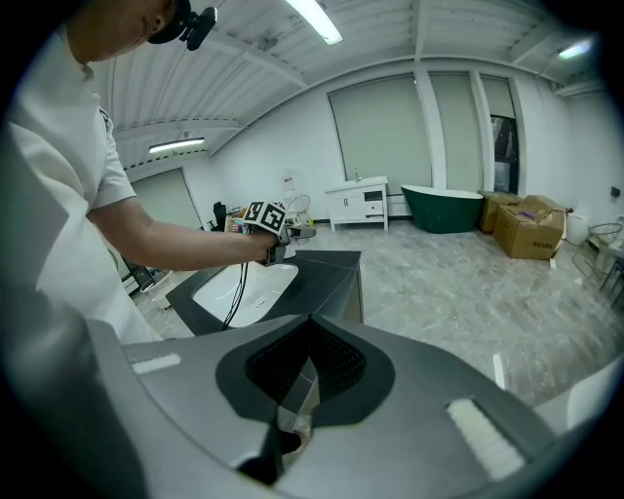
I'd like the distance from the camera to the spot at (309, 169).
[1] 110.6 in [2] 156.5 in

1

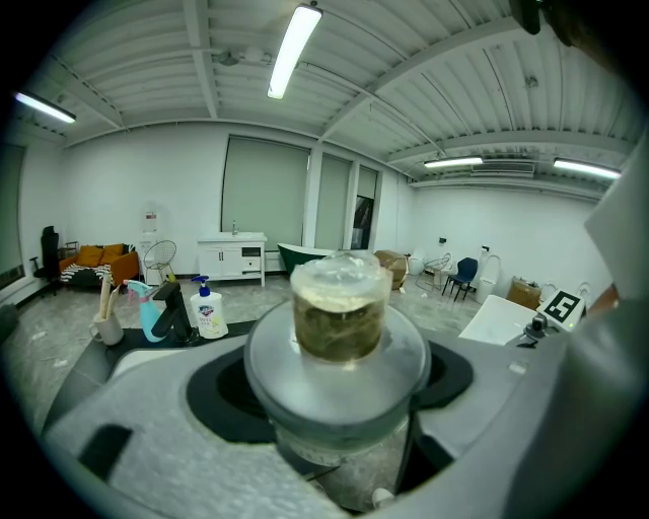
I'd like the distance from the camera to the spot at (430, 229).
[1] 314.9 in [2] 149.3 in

2

